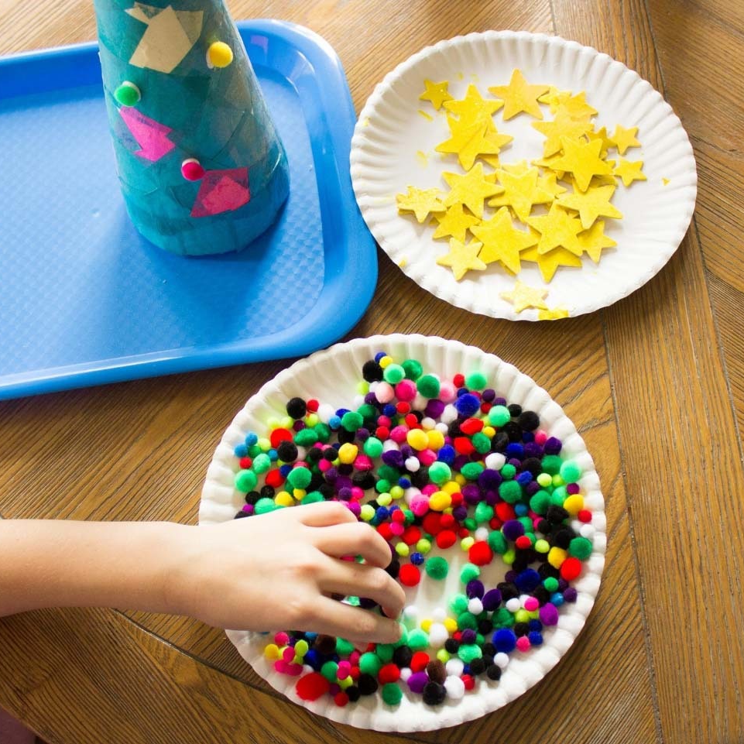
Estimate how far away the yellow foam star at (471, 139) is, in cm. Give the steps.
Edge pixels: (438, 144), (506, 144)
True size: about 5.9 cm
Apparent size = 506 - 438 = 68 px
Focal length: about 710 px
Depth = focal length * true size / apparent size = 710 * 5.9 / 68 = 61.6 cm
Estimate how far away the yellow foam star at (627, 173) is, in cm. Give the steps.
Edge pixels: (613, 172), (643, 172)
True size: about 2.6 cm
Apparent size = 643 - 613 = 30 px
Depth = focal length * true size / apparent size = 710 * 2.6 / 30 = 61.5 cm
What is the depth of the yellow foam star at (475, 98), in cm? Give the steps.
Edge pixels: (444, 103), (502, 102)
True size: about 5.2 cm
Apparent size = sqrt((502 - 444)^2 + (103 - 102)^2) = 58 px
Depth = focal length * true size / apparent size = 710 * 5.2 / 58 = 63.7 cm
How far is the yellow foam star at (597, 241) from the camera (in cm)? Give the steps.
Edge pixels: (580, 233), (599, 262)
True size: about 2.9 cm
Apparent size = sqrt((599 - 580)^2 + (262 - 233)^2) = 35 px
Depth = focal length * true size / apparent size = 710 * 2.9 / 35 = 58.8 cm
